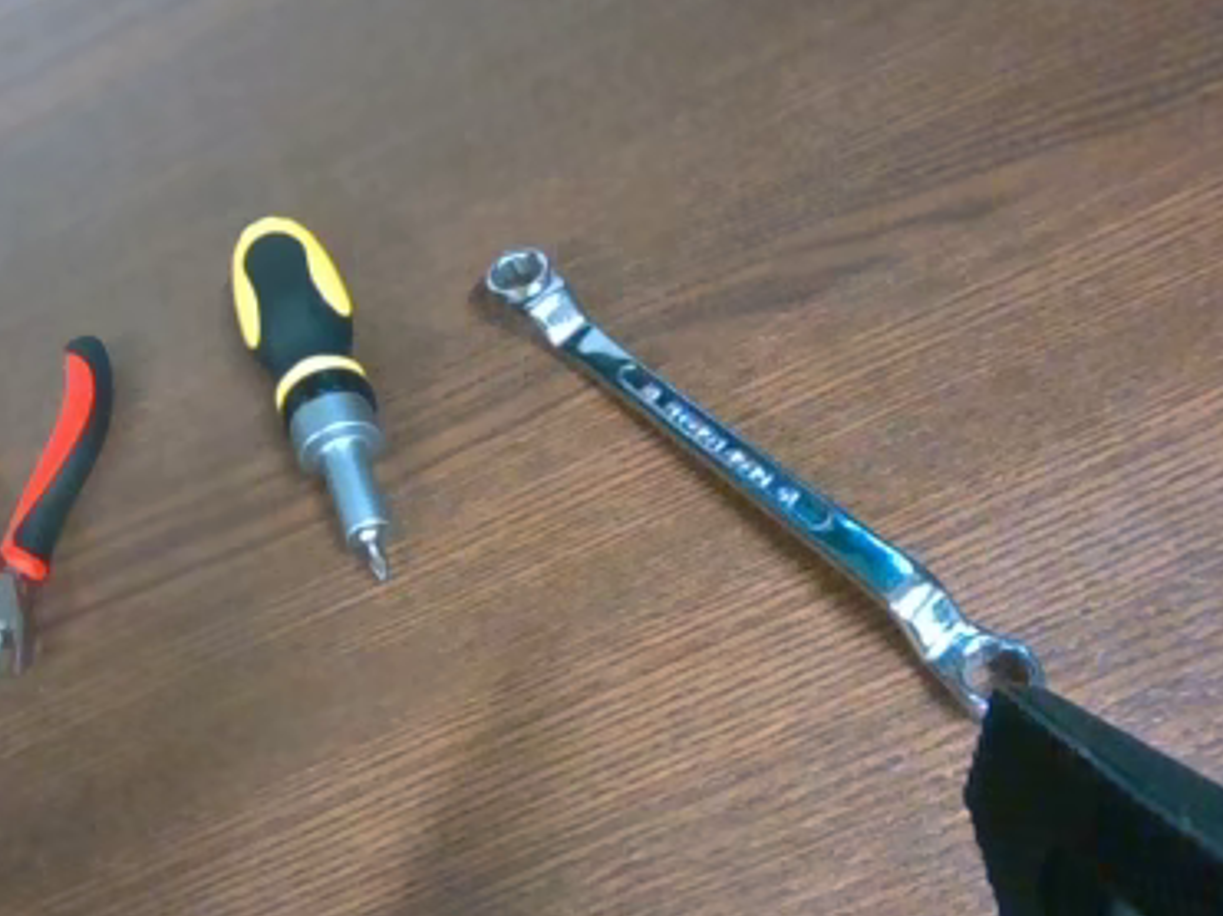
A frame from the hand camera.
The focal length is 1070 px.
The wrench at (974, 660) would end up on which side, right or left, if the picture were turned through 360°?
Right
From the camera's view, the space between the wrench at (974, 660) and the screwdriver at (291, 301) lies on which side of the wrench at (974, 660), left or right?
Left
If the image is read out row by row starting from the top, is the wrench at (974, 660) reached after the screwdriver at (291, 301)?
Yes
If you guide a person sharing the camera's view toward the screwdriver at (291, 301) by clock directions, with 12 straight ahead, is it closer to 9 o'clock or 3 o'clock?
9 o'clock
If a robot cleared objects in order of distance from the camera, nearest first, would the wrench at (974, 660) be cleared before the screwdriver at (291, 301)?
Yes
